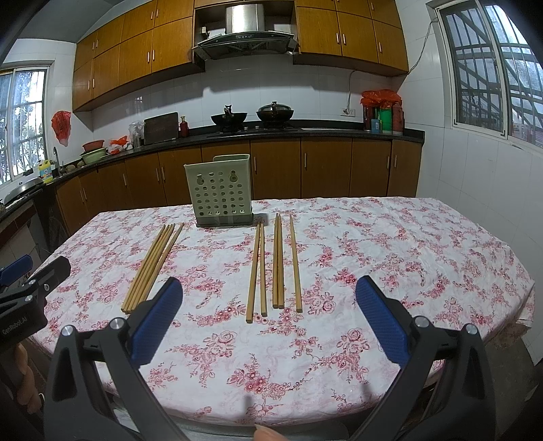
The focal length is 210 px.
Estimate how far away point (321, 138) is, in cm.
146.6
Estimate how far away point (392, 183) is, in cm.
162.0
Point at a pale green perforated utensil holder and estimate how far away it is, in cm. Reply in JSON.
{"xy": [222, 193], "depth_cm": 42.1}
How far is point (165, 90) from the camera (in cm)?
169.2
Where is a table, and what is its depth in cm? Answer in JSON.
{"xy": [407, 254], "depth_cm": 32.0}
